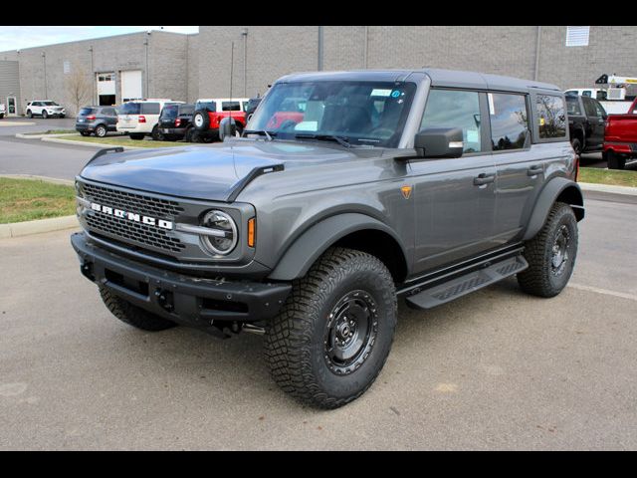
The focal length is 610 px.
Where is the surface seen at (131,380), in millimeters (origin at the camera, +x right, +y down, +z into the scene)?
(-1156, 878, 3750)

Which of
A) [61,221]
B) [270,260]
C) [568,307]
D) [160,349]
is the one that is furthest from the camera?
[61,221]

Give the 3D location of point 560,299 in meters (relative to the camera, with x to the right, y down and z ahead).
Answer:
(2.24, 0.56, 5.59)

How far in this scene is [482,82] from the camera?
187 inches

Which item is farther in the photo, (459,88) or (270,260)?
(459,88)

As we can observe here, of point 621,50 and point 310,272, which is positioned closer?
point 310,272

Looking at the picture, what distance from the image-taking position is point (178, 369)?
392 cm

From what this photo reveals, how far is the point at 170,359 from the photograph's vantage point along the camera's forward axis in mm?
4074

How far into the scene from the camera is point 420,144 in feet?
12.5

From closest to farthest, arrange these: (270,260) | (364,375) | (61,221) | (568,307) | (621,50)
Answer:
(270,260) → (364,375) → (568,307) → (61,221) → (621,50)

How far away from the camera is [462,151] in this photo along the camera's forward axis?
3.94 meters

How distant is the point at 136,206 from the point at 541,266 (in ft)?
11.8

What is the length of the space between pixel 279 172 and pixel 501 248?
2534 millimetres

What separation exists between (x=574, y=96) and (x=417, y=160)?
15.5 m

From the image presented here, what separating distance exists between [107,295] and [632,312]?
4.27 meters

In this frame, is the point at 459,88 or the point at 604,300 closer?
the point at 459,88

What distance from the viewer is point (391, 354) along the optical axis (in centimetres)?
425

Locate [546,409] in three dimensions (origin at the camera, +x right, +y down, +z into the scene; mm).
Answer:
(1300, 972, 3447)

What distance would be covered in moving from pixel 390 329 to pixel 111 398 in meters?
1.69

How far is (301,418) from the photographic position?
11.0 ft

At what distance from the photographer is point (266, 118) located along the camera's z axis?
4789 mm

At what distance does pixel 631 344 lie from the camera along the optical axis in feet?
14.6

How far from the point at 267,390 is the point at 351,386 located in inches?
21.2
